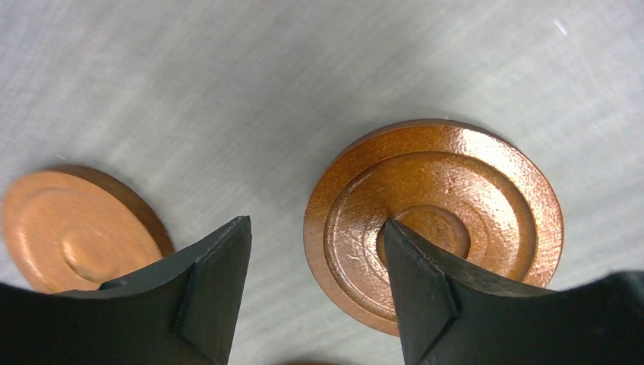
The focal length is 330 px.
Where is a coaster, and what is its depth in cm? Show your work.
Position in the image: (430, 172)
Opposite edges: (307, 258), (546, 180)
Span in the image = sqrt((546 - 307)^2 + (258 - 180)^2) = 251 px
Physical span: about 10.8 cm
Distance = focal length * physical span / span in the image = 330 * 10.8 / 251 = 14.2 cm
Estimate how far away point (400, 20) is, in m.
0.121
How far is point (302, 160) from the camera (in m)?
0.151
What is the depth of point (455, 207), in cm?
13.7
